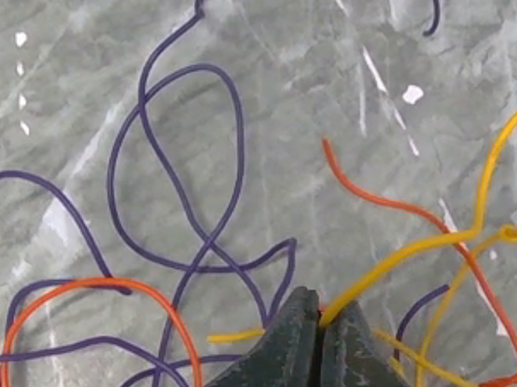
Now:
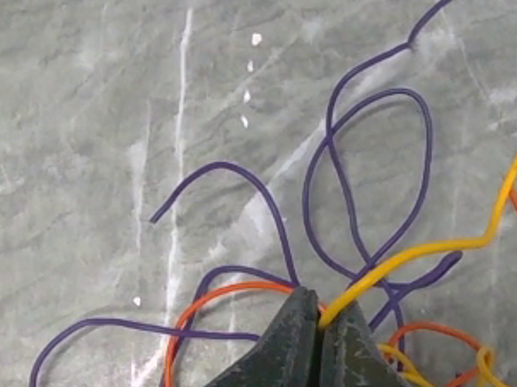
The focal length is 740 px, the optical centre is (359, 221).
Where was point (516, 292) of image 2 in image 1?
[340, 247]
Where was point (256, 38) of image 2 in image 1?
[21, 37]
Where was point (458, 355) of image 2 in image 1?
hidden
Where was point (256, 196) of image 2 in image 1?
[53, 203]
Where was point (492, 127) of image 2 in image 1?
[287, 86]
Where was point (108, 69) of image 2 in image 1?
out of view
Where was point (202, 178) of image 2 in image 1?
out of view
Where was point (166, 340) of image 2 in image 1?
out of view
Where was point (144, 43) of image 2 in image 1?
out of view
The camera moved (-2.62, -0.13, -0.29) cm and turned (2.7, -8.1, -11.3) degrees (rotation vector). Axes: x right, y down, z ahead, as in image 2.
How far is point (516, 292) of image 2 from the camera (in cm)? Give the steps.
Match in image 1: (340, 247)
Lens distortion: small
Without the rotation = (340, 247) rotated by (-2.7, 8.1, 11.3) degrees = (436, 288)
Parallax in x = 436 - 516 = -80 px
Pixels from centre = 436 - 359 = 77 px
Depth = (focal length * move right - pixels from centre * move ahead) / parallax = (740 * (-2.62) - 77 * (-0.29)) / (-80) = (-1938.8 - (-22.33)) / (-80) = -1916.47 / (-80) = 24.0 cm
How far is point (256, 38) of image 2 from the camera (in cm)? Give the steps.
Match in image 1: (21, 37)
Lens distortion: small
Without the rotation = (21, 37) rotated by (-2.7, 8.1, 11.3) degrees = (179, 33)
Parallax in x = 179 - 256 = -77 px
Pixels from centre = 179 - 359 = -180 px
Depth = (focal length * move right - pixels from centre * move ahead) / parallax = (740 * (-2.62) - (-180) * (-0.29)) / (-77) = (-1938.8 - 52.2) / (-77) = -1991 / (-77) = 25.9 cm
